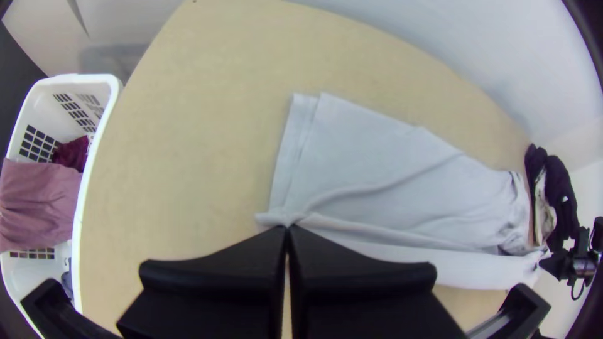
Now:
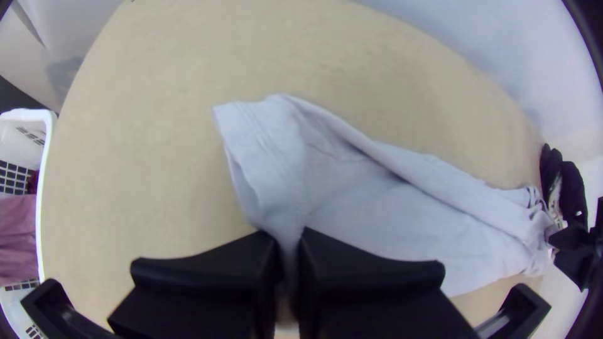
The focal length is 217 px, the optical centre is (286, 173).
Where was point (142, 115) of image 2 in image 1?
[221, 83]
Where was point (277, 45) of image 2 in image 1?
[316, 51]
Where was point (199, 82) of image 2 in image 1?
[265, 68]
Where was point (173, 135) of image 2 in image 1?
[247, 98]
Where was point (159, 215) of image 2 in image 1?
[235, 148]
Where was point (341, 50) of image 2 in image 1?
[357, 58]
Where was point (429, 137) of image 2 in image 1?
[418, 118]
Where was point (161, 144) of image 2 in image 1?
[238, 103]
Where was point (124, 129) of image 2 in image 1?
[205, 91]
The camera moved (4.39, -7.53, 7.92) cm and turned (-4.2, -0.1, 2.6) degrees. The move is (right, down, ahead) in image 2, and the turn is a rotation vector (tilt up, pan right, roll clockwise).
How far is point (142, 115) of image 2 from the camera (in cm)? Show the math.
In image 1: (221, 83)
Lens distortion: too large to triangulate
Depth ≈ 16.1 cm
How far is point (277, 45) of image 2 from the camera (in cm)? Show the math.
In image 1: (316, 51)
Lens distortion: too large to triangulate
Depth ≈ 18.9 cm
